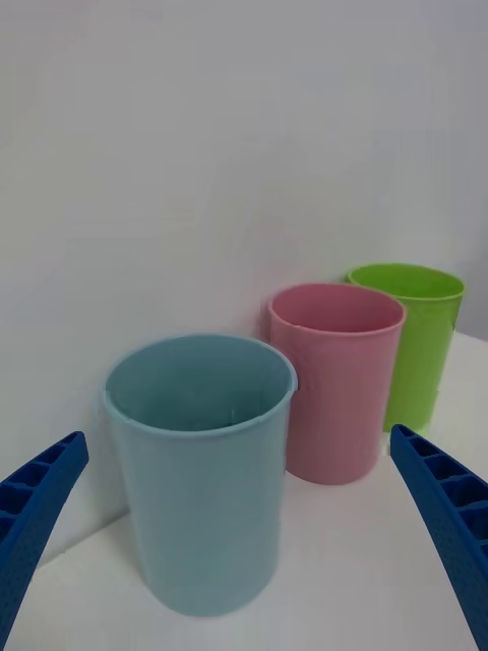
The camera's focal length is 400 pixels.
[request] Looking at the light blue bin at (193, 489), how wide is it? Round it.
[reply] ~14 cm
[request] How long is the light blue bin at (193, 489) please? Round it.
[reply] ~27 cm
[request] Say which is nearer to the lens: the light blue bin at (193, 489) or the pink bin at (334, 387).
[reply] The light blue bin
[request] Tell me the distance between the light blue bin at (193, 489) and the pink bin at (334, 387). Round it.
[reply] ~22 cm
